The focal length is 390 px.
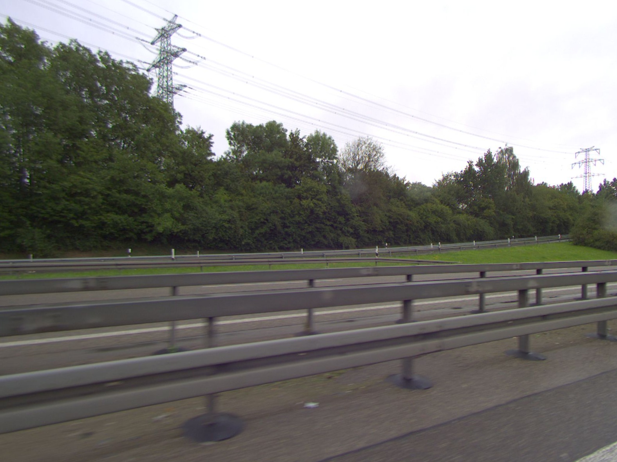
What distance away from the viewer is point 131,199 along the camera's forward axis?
3515 cm

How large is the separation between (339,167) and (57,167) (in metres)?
30.6

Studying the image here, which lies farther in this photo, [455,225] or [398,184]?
[455,225]

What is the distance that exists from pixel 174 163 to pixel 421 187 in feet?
120

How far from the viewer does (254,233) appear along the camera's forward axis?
39536 millimetres

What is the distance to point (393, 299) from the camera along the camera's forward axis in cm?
382

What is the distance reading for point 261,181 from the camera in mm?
41775

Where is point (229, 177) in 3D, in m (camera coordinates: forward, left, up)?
(44.03, 8.81, 5.78)

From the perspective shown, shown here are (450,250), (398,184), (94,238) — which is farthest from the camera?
(398,184)

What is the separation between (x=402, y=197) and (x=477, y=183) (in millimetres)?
30071

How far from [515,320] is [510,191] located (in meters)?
75.5

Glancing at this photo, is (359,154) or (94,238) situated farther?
(359,154)

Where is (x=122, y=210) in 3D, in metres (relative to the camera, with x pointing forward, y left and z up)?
(34.73, 16.13, 1.70)

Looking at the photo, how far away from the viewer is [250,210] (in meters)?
40.1

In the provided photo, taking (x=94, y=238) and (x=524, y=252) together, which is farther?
(x=524, y=252)

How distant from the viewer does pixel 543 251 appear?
4480 centimetres

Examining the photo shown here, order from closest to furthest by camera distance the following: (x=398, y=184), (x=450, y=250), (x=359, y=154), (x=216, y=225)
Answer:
(x=216, y=225) → (x=450, y=250) → (x=359, y=154) → (x=398, y=184)

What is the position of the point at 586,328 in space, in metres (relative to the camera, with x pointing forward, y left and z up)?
(6.11, -4.63, -1.56)

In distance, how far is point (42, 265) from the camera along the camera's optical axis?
41.3ft

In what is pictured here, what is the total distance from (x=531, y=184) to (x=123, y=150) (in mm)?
71722

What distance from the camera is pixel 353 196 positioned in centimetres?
5141

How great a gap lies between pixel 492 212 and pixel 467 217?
828cm

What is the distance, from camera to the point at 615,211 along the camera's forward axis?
194 ft
